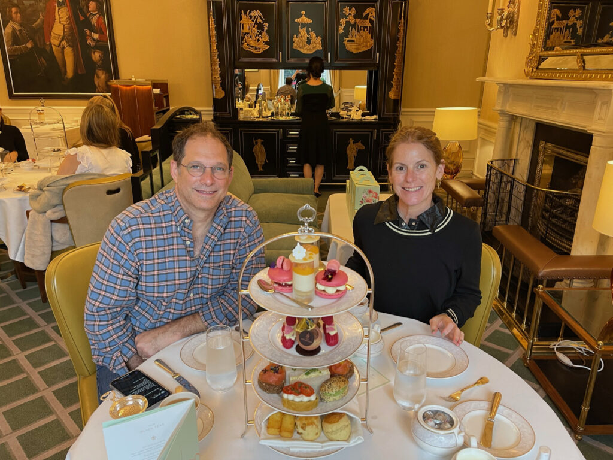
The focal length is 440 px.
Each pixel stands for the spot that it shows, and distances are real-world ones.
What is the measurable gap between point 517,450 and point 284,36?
207 inches

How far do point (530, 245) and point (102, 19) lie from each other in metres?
5.80

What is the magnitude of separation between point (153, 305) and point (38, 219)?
5.87 ft

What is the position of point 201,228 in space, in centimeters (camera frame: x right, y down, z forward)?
(-36, -1, 152)

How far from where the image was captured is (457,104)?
20.6 ft

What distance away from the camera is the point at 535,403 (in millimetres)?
1076

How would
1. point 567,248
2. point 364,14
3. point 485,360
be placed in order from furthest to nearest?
1. point 364,14
2. point 567,248
3. point 485,360

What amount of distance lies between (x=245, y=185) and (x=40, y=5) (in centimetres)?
434

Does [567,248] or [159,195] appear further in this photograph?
[567,248]

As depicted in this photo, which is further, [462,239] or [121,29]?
[121,29]

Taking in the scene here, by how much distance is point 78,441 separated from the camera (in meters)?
0.95

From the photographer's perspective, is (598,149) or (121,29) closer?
(598,149)

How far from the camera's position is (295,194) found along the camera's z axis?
393cm

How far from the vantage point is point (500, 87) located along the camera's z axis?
4516 millimetres

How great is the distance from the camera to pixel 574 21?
3.41 meters

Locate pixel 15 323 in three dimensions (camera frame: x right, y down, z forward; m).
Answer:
(-1.82, 0.59, 2.75)

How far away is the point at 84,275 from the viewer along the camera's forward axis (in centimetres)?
149

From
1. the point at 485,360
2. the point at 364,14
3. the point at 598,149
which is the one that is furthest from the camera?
the point at 364,14

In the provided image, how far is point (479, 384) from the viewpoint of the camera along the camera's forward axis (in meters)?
1.13

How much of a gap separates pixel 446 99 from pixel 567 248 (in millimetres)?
3283

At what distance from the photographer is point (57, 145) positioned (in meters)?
4.94

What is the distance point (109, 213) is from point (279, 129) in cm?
318

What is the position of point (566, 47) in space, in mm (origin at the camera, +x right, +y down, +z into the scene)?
(2060, -1451, 3482)
